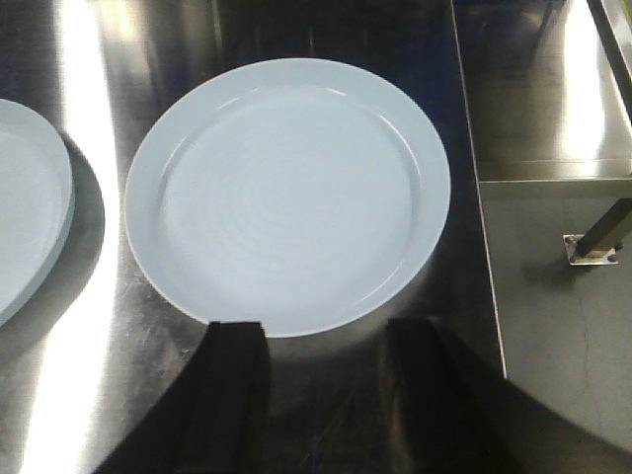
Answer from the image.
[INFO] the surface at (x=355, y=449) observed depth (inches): 9.0
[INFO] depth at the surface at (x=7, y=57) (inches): 15.0
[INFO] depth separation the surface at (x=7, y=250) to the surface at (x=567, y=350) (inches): 28.2
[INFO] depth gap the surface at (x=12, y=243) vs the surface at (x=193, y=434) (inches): 8.7
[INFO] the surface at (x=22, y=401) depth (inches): 9.7
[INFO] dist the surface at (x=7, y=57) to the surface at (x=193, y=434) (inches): 16.1
